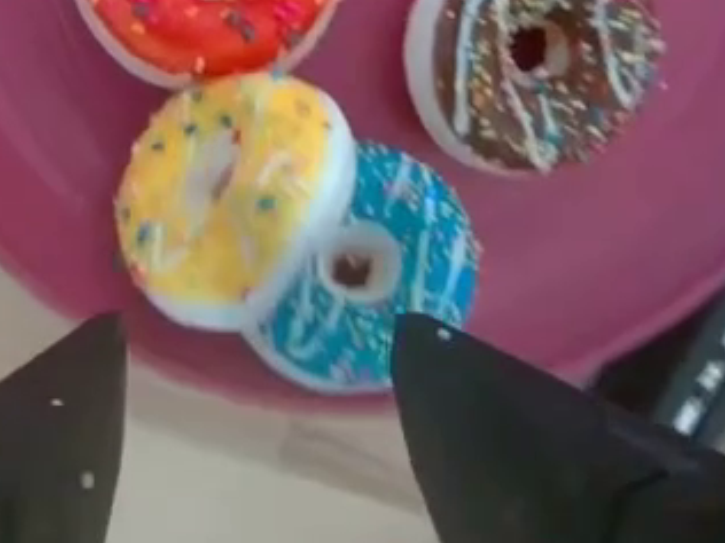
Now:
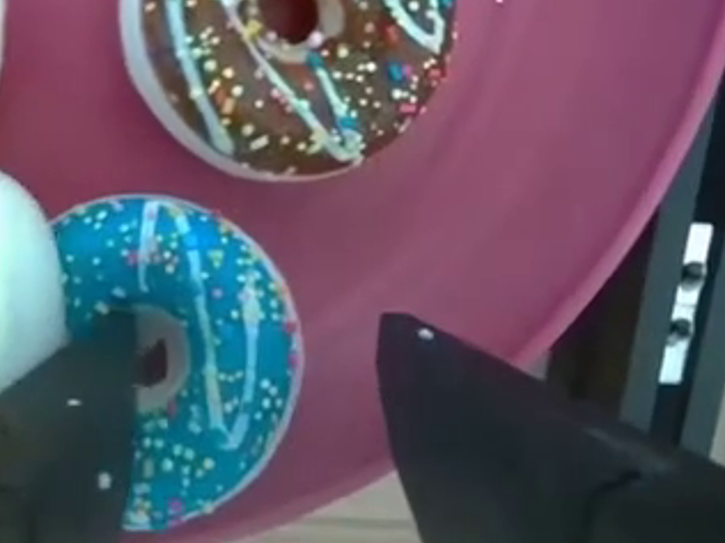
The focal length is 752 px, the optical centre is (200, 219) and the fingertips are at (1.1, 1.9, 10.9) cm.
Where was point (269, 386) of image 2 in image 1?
[456, 312]
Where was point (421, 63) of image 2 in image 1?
[614, 112]
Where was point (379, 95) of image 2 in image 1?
[579, 126]
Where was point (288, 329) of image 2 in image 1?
[476, 276]
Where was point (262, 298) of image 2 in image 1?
[467, 249]
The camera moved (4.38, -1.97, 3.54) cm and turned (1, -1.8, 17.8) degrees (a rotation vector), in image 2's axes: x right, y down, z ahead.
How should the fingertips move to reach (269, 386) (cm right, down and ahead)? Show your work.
Match in image 1: (456, 312)
Lens distortion: small
Without the rotation = (456, 312) rotated by (-1, 1.8, -17.8) degrees = (501, 239)
Shift in x = 501 - 269 = 232 px
Pixels from centre = 501 - 200 = 301 px
Depth = (focal length * move right - pixels from centre * move ahead) / shift = (752 * 4.38 - 301 * 3.54) / 232 = (3293.76 - 1065.54) / 232 = 2228.22 / 232 = 9.6 cm
Right of the camera = (x - centre x) * depth / focal length = (269 - 200) * 9.6 / 752 = 0.9 cm
Down from the camera = (y - centre y) * depth / focal length = (386 - 219) * 9.6 / 752 = 2.1 cm
Offset = (right, down, depth) - fingertips = (0.9, 2.1, 9.6) - (1.1, 1.9, 10.9) = (-0.2, 0.2, -1.3) cm
If I closed now, would that point be between the fingertips? yes
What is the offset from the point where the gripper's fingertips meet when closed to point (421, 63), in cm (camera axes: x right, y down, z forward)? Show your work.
Match in image 1: (614, 112)
Lens distortion: small
Without the rotation = (614, 112) rotated by (-1, 1.8, -17.8) degrees = (592, -3)
Shift in x = 592 - 421 = 171 px
Pixels from centre = 592 - 200 = 392 px
Depth = (focal length * move right - pixels from centre * move ahead) / shift = (752 * 4.38 - 392 * 3.54) / 171 = (3293.76 - 1387.68) / 171 = 1906.08 / 171 = 11.1 cm
Right of the camera = (x - centre x) * depth / focal length = (421 - 200) * 11.1 / 752 = 3.3 cm
Down from the camera = (y - centre y) * depth / focal length = (63 - 219) * 11.1 / 752 = -2.3 cm
Offset = (right, down, depth) - fingertips = (3.3, -2.3, 11.1) - (1.1, 1.9, 10.9) = (2.2, -4.2, 0.2) cm
If I closed now, would that point be between the fingertips? no
